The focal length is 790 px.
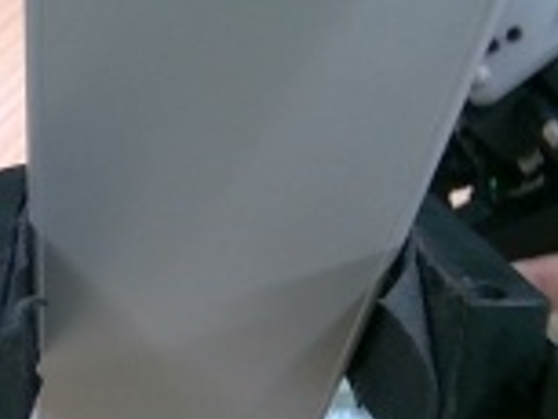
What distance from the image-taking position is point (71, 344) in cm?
9.5

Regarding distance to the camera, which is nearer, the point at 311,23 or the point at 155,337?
the point at 311,23

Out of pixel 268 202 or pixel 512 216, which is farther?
pixel 512 216

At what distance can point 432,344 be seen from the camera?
3.33 inches

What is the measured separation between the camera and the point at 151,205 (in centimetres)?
8.3

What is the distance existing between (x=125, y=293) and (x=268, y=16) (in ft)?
0.121

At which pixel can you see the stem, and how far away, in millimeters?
[264,122], 77 millimeters

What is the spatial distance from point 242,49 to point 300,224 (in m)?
0.021

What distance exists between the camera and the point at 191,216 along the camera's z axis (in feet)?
0.275

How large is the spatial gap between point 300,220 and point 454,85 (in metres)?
0.020

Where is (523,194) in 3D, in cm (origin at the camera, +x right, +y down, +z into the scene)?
(8.0, -0.5, 28.8)

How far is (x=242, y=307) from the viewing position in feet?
0.301

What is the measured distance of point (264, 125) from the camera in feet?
0.255

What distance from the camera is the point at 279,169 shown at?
0.265 ft

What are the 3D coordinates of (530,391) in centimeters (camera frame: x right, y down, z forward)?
(2.3, 1.7, 8.0)

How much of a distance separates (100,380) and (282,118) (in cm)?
4.4

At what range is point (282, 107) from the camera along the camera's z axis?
76 mm
